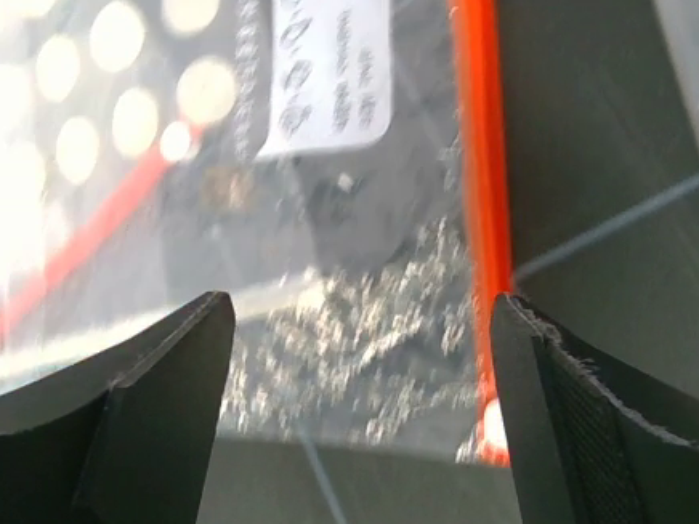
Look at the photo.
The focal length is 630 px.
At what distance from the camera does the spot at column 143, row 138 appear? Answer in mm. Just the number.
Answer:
284
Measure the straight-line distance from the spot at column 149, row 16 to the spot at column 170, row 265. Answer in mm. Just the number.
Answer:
111
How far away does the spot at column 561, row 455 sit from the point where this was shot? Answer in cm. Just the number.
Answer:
9.4
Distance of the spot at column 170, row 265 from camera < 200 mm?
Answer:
No.
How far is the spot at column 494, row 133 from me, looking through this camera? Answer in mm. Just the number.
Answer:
211
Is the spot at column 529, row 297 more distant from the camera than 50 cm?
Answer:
No.
